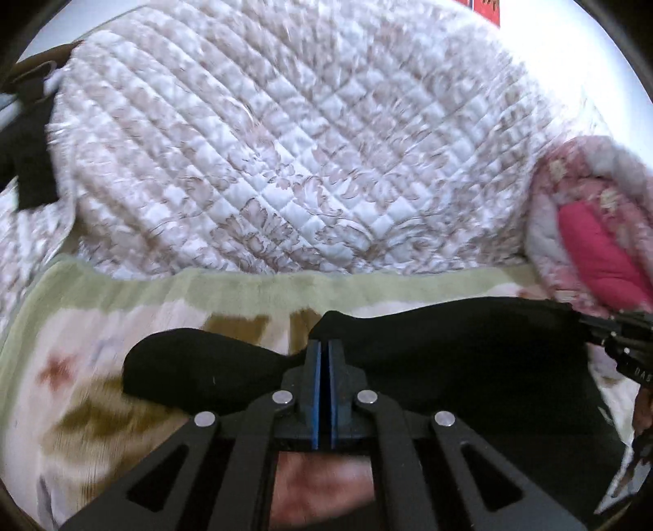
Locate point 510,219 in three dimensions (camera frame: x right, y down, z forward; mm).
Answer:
(362, -119, 375)

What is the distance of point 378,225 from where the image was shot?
336 millimetres

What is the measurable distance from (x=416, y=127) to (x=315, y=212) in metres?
0.189

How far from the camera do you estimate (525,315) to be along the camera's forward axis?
135 millimetres

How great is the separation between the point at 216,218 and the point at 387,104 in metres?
0.276

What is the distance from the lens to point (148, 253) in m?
0.295

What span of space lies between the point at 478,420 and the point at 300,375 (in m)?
0.153

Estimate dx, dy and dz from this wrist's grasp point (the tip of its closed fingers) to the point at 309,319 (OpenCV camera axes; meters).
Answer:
(-0.014, 0.007, 0.139)

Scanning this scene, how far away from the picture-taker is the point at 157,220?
0.269 meters

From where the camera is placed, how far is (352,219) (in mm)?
329

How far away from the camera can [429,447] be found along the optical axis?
0.057 m

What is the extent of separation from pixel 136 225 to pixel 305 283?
24.5cm

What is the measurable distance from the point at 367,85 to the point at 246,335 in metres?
0.348

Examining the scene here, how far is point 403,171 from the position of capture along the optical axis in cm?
31.1

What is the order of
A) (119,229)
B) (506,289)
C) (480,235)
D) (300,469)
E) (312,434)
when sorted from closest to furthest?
1. (312,434)
2. (300,469)
3. (119,229)
4. (506,289)
5. (480,235)

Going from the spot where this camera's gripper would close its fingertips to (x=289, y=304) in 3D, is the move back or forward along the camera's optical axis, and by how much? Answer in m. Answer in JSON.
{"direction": "forward", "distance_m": 0.153}

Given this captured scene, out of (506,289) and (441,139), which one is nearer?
(441,139)

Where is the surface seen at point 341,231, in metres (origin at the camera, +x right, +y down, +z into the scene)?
(0.025, -0.067, 0.332)

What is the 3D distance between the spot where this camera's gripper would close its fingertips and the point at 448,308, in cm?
8.8

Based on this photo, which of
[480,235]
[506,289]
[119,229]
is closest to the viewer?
[119,229]

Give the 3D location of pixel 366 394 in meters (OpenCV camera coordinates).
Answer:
(0.015, 0.038, 0.078)

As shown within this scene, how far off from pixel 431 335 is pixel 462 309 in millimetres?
31

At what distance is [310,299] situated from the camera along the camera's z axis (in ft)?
0.957

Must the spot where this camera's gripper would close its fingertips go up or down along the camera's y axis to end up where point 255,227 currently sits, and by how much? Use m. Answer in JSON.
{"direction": "up", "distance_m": 0.104}

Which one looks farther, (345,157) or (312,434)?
(345,157)

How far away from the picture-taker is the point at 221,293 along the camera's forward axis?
278mm
